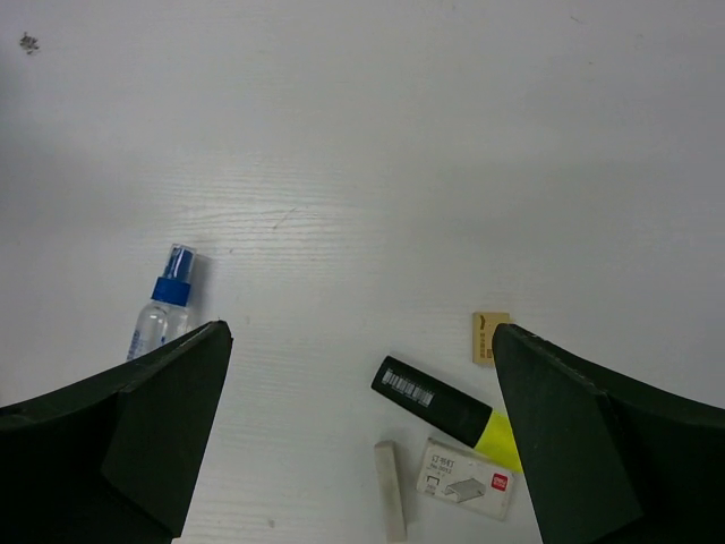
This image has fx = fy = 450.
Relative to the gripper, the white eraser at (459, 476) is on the right.
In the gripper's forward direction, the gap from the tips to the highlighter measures 1 inch.
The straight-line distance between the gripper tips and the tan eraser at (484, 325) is 6 inches.
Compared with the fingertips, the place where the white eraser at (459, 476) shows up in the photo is lower.
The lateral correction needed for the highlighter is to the right.
